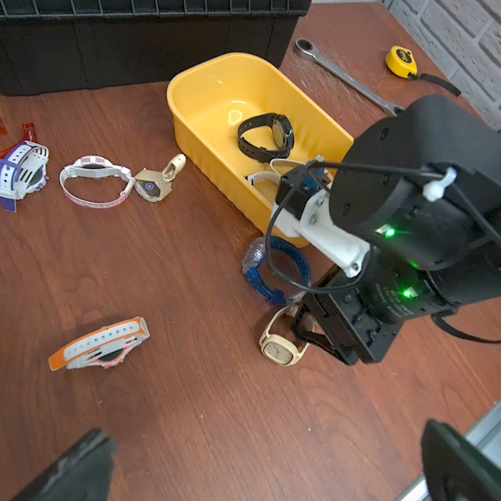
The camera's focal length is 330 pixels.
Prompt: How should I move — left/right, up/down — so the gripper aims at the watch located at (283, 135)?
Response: right by 1.4cm, then up by 1.7cm

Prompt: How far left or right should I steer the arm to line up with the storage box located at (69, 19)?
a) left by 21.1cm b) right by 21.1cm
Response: a)

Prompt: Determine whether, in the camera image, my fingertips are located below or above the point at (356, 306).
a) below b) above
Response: a)

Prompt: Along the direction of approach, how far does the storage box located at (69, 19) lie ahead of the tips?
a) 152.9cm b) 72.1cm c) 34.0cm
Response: c)

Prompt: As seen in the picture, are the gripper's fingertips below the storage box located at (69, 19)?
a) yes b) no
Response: a)

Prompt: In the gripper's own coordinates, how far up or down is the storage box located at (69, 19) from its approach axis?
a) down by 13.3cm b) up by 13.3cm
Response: b)

